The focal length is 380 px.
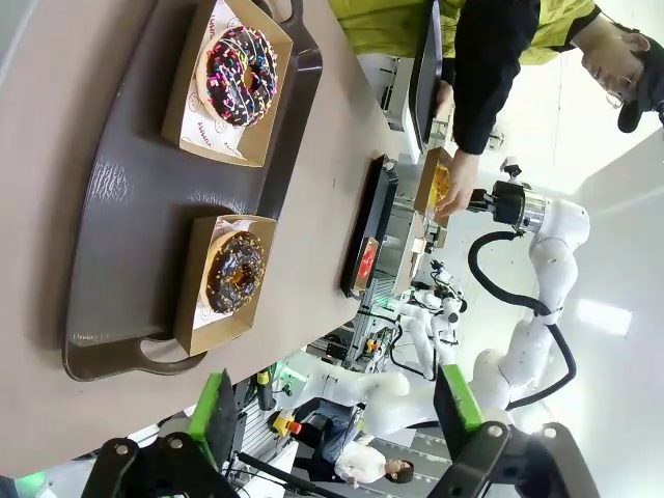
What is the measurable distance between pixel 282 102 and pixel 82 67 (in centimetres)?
28.5

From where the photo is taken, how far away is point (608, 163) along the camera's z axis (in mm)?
3029

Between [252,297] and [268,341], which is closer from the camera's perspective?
[252,297]

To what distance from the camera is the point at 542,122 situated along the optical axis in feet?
12.714

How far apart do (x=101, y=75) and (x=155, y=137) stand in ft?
0.254

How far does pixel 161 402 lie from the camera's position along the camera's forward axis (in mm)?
368

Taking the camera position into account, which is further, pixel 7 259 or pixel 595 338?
pixel 595 338

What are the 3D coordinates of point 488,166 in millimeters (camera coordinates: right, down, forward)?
(1926, -1076, 4278)

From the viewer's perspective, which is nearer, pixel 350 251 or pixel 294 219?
pixel 294 219

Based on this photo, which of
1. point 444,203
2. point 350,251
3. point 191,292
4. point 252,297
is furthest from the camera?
point 350,251

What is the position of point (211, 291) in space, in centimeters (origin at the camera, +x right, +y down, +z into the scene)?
(-12.2, 3.7, 36.4)

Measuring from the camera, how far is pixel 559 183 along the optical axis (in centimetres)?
383.1

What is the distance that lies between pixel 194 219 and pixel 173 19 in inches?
7.56

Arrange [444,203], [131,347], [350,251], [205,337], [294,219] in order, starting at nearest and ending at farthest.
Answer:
[131,347], [205,337], [294,219], [444,203], [350,251]

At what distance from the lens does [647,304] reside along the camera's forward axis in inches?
82.24

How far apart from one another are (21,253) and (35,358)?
3.20 inches

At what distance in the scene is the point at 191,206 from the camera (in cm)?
34.7

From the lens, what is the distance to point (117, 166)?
0.249 meters

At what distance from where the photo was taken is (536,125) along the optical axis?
391.6 cm

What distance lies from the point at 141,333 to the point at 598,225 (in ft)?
12.960

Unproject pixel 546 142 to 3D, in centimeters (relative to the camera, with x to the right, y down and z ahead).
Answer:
(258.2, -133.9, 388.1)

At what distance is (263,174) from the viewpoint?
1.490ft

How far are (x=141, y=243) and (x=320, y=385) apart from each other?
0.917 metres
